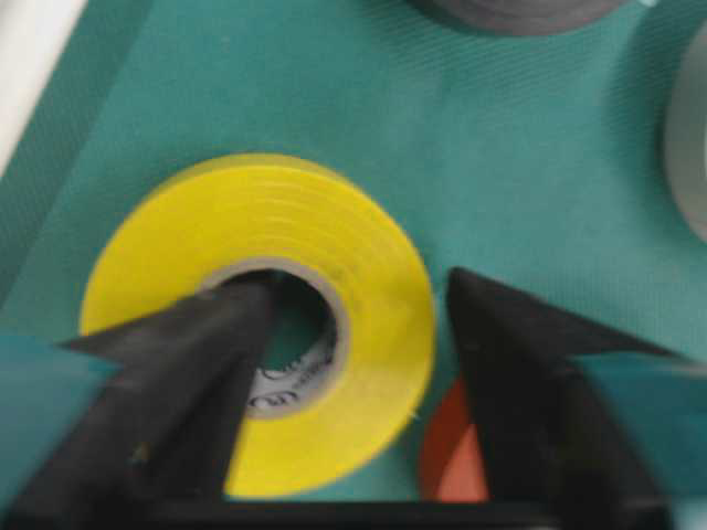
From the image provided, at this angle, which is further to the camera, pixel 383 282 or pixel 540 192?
pixel 540 192

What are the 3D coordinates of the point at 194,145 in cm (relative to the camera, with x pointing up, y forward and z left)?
(2.4, 14.6, 3.1)

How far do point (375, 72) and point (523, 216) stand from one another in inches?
1.89

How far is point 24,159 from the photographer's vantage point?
0.465ft

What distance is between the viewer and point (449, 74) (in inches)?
5.87

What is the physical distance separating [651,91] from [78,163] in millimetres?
125

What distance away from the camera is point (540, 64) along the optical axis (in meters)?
0.15

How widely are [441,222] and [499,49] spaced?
3.9 cm

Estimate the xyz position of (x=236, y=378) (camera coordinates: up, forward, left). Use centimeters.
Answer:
(-2.2, 13.4, 2.0)

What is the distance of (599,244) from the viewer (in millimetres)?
167

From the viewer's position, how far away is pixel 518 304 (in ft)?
0.41

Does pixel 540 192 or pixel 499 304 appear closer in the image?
pixel 499 304

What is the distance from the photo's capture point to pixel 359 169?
0.15 m

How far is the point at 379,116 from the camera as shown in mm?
150

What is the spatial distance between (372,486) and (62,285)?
0.297ft

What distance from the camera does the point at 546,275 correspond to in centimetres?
16.8

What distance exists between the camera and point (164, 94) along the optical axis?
142mm

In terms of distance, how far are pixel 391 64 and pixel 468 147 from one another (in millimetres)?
25

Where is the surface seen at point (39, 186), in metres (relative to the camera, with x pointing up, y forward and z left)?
(0.015, 0.144, 0.062)

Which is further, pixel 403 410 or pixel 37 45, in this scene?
pixel 403 410

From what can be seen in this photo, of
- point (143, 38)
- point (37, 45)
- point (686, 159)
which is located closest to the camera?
point (37, 45)

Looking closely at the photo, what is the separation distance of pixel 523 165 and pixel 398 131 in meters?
0.03

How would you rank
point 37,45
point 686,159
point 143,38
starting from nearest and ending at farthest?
1. point 37,45
2. point 143,38
3. point 686,159
